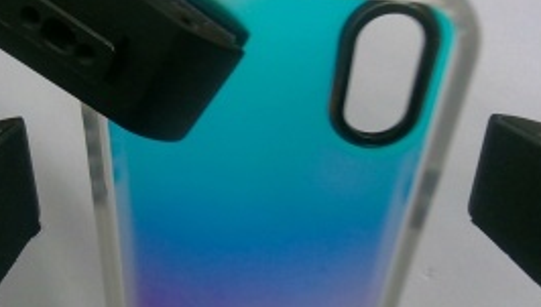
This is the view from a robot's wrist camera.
Operator: Can the camera see the case right now? Answer yes or no.
Robot: yes
Operator: Could you estimate how far the spot at pixel <470, 181> is from the camera (inches)?
Robot: 9.4 inches
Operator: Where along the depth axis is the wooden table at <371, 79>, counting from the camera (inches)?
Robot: wooden table not found
Operator: how far away is the spot at pixel <529, 289> from the spot at pixel <358, 86>
Measure in inches.
Robot: 5.4 inches
